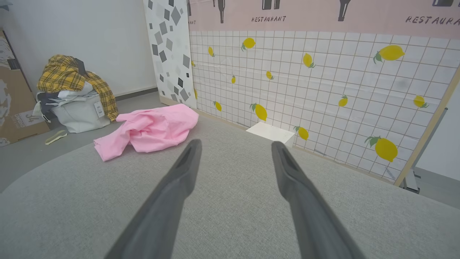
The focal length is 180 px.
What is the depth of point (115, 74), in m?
1.69
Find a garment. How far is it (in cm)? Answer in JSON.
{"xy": [153, 130], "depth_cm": 40.1}
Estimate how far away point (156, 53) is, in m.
1.43
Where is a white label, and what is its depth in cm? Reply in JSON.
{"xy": [98, 105], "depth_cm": 124.6}
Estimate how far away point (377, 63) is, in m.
0.61
